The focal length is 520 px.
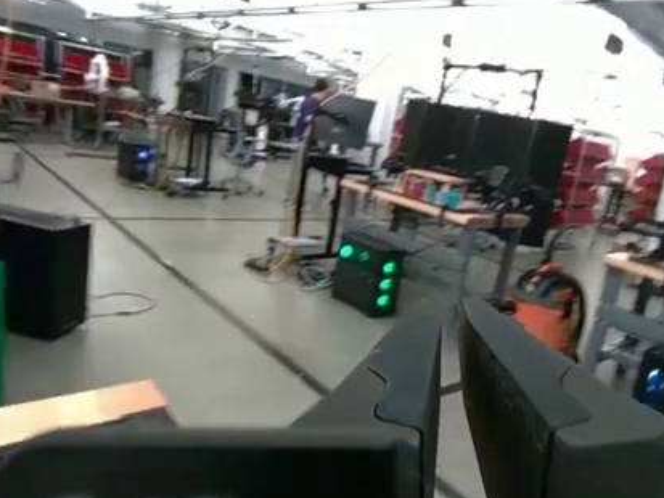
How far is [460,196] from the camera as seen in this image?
3423 mm

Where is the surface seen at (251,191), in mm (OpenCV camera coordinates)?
(-959, -701, 6510)

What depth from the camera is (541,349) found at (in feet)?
0.251

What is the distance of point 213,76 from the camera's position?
5.758 m

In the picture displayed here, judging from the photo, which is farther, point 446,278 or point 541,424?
point 446,278

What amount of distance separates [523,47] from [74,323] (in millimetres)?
4515

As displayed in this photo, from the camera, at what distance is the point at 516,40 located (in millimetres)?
4937

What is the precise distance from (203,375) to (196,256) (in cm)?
193.6

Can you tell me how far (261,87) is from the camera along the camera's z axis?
567.5 centimetres

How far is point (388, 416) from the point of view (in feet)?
0.198

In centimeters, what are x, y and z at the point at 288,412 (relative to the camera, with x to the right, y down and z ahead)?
(-18.5, 72.5, 236.6)

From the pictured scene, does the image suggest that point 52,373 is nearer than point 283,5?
Yes

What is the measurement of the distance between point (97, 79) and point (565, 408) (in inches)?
255.90

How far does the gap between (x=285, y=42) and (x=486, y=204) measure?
126.94 inches

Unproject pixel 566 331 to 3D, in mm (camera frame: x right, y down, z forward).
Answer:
(1395, 493, 2959)

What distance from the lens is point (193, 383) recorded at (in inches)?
99.03

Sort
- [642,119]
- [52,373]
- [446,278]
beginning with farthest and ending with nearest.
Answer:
1. [642,119]
2. [446,278]
3. [52,373]

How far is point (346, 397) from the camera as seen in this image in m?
0.066

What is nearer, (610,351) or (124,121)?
(610,351)

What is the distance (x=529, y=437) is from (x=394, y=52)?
18.499ft

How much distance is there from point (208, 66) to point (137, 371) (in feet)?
13.322

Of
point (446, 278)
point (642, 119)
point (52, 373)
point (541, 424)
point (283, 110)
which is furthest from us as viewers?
point (283, 110)

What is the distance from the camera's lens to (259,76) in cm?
565.9
